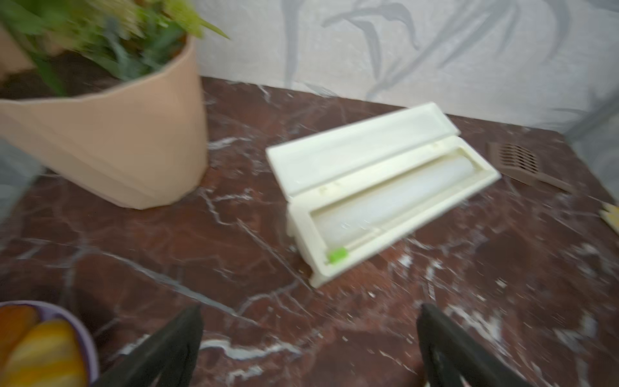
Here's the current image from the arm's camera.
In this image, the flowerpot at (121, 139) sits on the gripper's left.
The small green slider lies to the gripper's right.
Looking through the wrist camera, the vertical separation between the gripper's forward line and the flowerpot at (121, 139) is 4 cm up.
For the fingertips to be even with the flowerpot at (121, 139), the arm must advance 13 cm.
